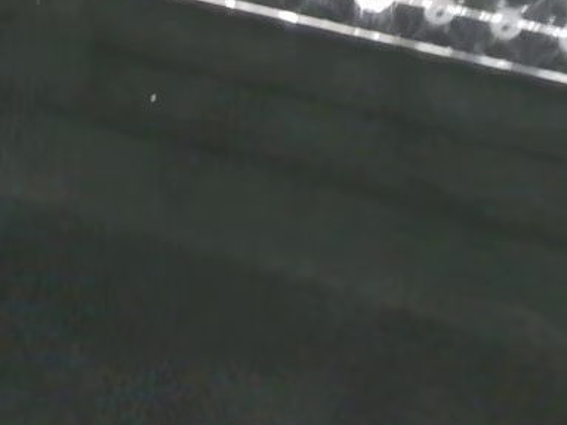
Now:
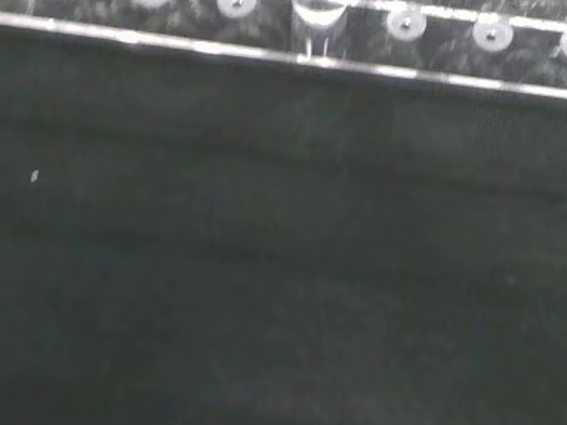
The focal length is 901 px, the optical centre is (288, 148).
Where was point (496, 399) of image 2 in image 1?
[465, 294]
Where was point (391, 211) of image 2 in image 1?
[408, 151]
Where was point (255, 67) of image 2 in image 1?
[321, 34]
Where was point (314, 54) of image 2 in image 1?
[368, 28]
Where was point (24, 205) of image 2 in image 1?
[143, 119]
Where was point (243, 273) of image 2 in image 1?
[293, 184]
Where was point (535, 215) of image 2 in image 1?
[517, 166]
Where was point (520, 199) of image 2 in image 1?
[508, 153]
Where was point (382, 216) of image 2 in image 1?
[401, 155]
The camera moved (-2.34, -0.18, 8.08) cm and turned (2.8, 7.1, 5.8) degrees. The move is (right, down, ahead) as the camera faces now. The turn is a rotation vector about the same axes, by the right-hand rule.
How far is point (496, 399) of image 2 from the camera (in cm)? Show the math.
Match in image 1: (465, 294)
Lens distortion: small
Corrected for the turn = (465, 294) rotated by (-2.8, -7.1, -5.8) degrees = (368, 324)
Shift in x = 368 - 496 = -128 px
Pixels from centre = 368 - 288 = 80 px
Depth = (focal length * move right - pixels from centre * move ahead) / shift = (901 * (-2.34) - 80 * 8.08) / (-128) = (-2108.34 - 646.4) / (-128) = -2754.74 / (-128) = 21.5 cm
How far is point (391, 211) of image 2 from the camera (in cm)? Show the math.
Match in image 1: (408, 151)
Lens distortion: small
Corrected for the turn = (408, 151) rotated by (-2.8, -7.1, -5.8) degrees = (298, 188)
Shift in x = 298 - 391 = -93 px
Pixels from centre = 298 - 288 = 10 px
Depth = (focal length * move right - pixels from centre * move ahead) / shift = (901 * (-2.34) - 10 * 8.08) / (-93) = (-2108.34 - 80.8) / (-93) = -2189.14 / (-93) = 23.5 cm
